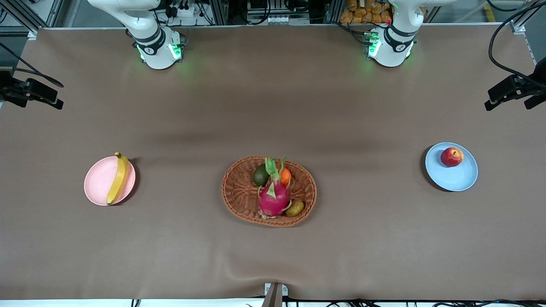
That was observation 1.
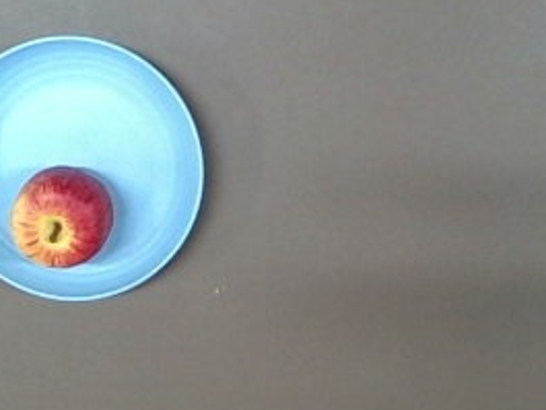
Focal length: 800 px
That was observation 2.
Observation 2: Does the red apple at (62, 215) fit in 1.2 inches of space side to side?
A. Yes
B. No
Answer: B
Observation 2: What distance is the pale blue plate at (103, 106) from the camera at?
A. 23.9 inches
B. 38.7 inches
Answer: A
